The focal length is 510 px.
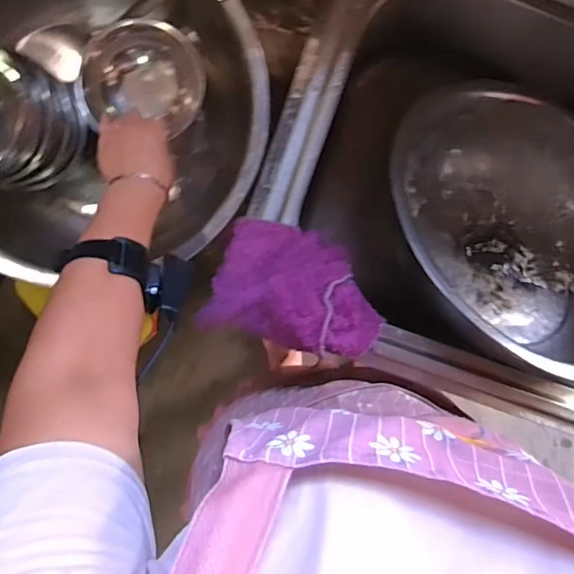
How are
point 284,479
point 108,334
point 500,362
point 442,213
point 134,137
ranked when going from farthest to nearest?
1. point 442,213
2. point 500,362
3. point 134,137
4. point 108,334
5. point 284,479

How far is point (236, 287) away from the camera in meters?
0.540

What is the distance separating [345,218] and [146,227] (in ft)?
1.267

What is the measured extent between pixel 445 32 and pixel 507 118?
14.3cm

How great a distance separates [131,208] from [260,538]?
0.334 m

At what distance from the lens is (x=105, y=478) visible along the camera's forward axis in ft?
0.851

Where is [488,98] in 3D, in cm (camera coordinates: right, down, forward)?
(27.3, -25.5, 69.4)

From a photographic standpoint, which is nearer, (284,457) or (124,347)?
(284,457)

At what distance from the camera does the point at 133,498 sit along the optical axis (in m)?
0.268

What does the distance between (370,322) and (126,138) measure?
31.3 centimetres

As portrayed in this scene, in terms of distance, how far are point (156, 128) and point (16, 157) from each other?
0.138m

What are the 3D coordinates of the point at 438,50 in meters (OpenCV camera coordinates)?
(0.206, -0.321, 0.695)

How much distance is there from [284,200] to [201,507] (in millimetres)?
382

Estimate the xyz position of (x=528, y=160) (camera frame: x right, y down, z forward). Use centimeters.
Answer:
(34.0, -17.9, 71.8)

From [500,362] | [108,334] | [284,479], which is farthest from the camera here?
[500,362]

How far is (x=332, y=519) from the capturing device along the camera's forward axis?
0.750 feet

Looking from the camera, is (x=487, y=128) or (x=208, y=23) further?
(x=487, y=128)

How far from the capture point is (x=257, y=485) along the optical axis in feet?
0.762

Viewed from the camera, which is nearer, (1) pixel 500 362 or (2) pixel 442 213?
(1) pixel 500 362

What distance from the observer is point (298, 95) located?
53.4 centimetres

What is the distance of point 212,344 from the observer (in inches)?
52.69

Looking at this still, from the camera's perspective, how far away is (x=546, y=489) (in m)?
0.262

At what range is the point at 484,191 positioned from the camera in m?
0.708
